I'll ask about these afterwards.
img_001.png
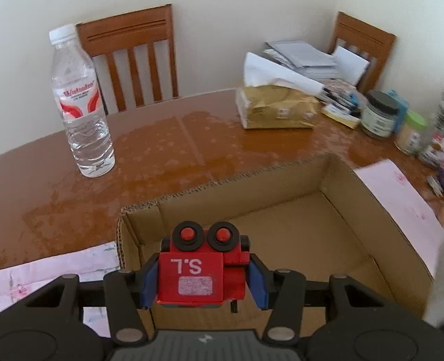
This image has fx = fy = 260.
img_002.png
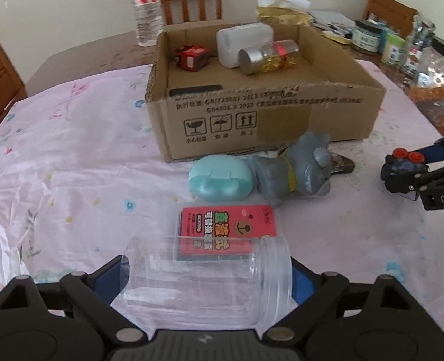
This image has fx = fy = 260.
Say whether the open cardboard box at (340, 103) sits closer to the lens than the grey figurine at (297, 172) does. nope
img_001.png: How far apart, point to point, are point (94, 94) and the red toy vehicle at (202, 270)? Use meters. about 0.263 m
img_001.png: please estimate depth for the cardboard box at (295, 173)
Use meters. about 0.280 m
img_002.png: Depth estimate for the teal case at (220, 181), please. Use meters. about 0.221 m
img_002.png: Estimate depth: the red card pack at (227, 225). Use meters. about 0.205 m
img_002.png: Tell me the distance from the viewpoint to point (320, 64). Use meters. about 0.363 m
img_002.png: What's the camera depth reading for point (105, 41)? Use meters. about 0.572 m
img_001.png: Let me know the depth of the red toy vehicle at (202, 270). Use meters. about 0.126 m
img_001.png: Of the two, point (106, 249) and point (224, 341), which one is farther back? point (106, 249)
